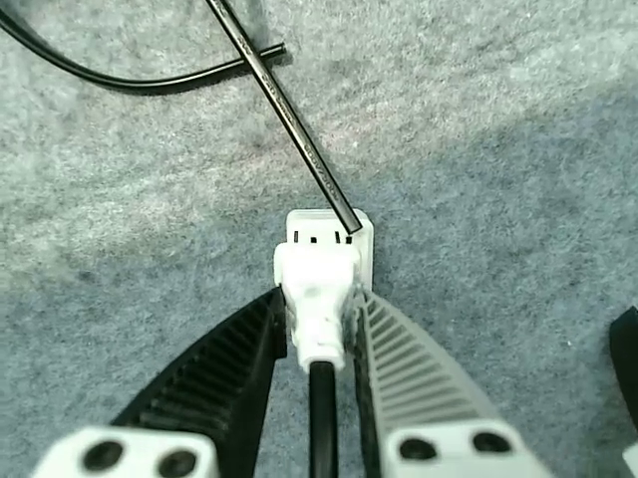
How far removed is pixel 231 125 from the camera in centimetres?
16.2

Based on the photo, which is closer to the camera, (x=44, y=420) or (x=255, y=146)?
(x=255, y=146)

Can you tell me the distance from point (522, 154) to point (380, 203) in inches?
2.24

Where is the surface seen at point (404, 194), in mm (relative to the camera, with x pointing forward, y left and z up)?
(173, -32, 17)

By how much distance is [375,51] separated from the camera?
15.9 centimetres

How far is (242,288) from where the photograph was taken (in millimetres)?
178

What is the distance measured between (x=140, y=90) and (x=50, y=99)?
3.1 cm

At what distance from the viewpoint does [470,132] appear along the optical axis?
0.552 ft

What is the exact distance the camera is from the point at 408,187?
0.564 feet

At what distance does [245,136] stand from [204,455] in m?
0.116

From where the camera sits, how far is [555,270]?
18.5 cm

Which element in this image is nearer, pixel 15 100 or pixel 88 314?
pixel 15 100

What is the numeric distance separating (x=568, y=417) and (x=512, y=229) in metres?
0.095

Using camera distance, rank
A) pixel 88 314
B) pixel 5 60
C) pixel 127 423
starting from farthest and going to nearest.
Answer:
1. pixel 88 314
2. pixel 5 60
3. pixel 127 423

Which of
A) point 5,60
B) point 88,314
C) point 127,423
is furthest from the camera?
point 88,314

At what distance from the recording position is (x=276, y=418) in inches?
7.65

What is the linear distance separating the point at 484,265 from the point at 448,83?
0.238ft

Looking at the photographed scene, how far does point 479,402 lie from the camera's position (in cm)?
8.5

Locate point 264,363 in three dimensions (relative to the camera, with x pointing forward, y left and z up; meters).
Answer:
(0.109, 0.013, -0.030)

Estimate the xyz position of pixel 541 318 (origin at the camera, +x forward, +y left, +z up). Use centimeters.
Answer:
(19.1, -9.4, -3.3)

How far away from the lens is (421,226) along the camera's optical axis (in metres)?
0.176

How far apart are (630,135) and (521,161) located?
43mm
